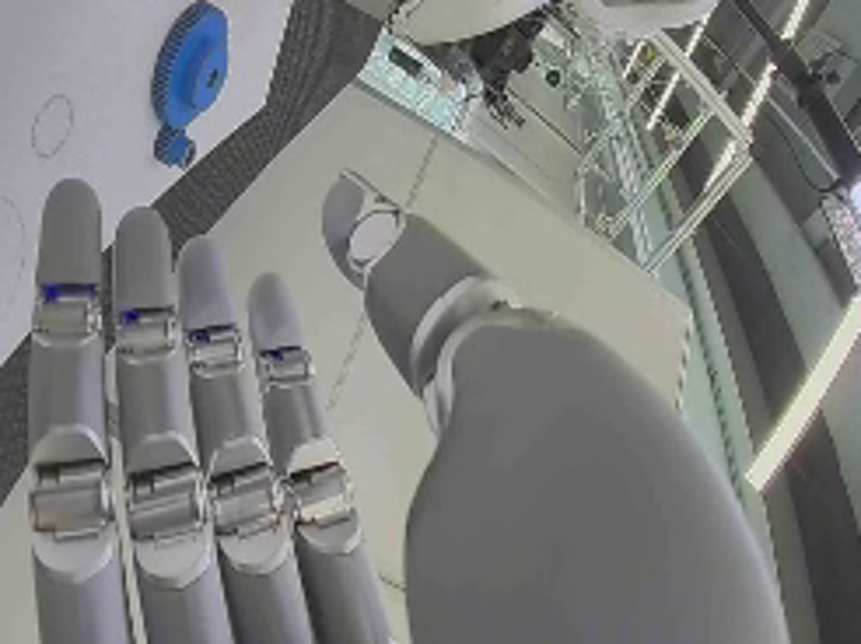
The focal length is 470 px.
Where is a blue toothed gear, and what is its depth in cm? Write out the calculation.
Position in the image: (194, 64)
Endpoints: (175, 132), (208, 3)
Span in the image = √((208 − 175)² + (132 − 3)²) = 133 px
Actual span ≈ 6.4 cm
Depth = focal length × actual span / span in the image = 470 × 6.4 / 133 = 22.6 cm
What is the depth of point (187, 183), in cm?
34.4
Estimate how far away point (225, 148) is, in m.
0.386
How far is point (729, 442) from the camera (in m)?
2.002
